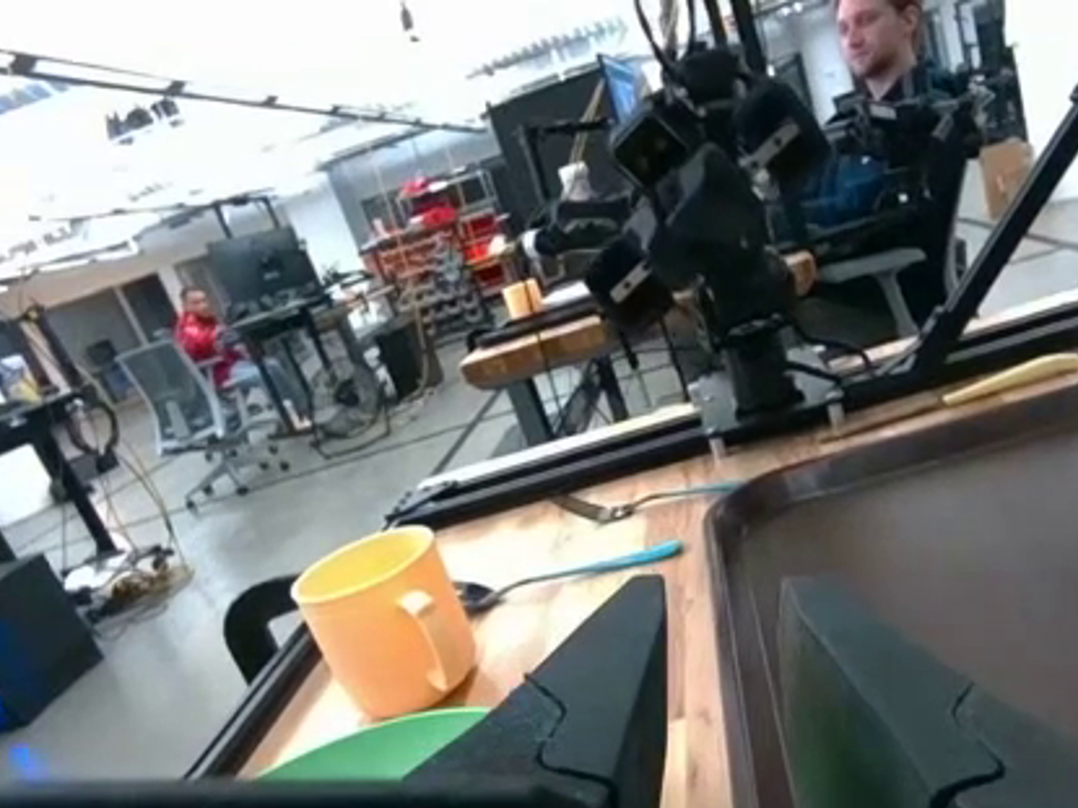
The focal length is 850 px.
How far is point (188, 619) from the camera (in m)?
3.477
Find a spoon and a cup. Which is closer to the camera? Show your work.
Spoon: at (642, 557), depth ≈ 59.9 cm
Cup: at (377, 598), depth ≈ 47.0 cm
Depths: 47.0 < 59.9
Closer: cup
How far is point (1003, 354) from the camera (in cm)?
71.7
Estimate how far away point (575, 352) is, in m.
1.813
